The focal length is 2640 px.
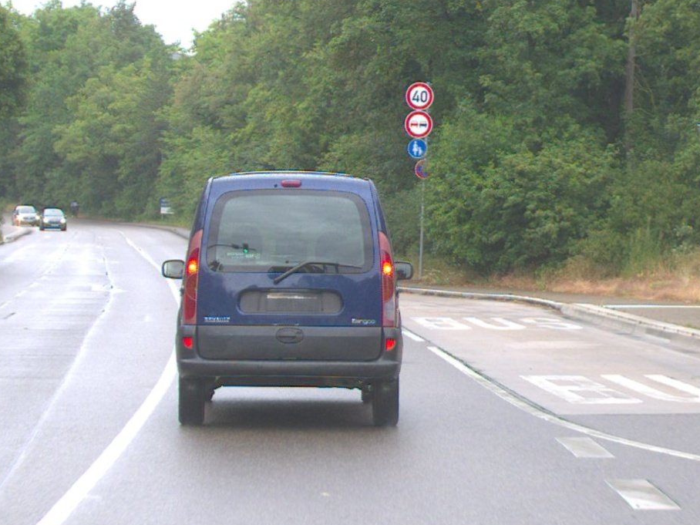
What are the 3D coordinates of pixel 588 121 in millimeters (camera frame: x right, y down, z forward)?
(5003, -2943, 55240)

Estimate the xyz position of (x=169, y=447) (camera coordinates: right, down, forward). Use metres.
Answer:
(-1.18, 1.21, 17.37)

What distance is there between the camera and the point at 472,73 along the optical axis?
5876 centimetres

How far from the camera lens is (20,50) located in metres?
77.3

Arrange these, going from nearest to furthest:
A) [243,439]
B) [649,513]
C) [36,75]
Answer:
[649,513] < [243,439] < [36,75]

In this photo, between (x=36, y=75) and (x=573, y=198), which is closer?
(x=573, y=198)

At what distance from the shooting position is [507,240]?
55.3m

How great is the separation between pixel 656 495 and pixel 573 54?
42194mm

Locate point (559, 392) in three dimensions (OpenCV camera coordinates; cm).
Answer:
(182, 112, 2297)

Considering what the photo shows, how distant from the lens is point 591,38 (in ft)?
184

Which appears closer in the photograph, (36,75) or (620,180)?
(620,180)

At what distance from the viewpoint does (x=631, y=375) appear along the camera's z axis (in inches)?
992

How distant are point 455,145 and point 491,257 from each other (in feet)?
10.3

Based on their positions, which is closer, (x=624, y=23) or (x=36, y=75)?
(x=624, y=23)

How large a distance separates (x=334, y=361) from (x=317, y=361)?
0.12 meters

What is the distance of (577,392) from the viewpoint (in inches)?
903

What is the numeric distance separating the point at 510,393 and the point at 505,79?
36.9m

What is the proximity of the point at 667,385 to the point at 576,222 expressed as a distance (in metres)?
29.2

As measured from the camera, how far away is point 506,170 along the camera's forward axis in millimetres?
55075

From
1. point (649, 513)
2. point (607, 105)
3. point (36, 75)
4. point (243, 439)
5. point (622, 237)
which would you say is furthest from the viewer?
point (36, 75)

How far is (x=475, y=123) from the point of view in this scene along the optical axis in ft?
183

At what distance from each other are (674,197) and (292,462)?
3640cm

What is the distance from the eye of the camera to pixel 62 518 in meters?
13.1
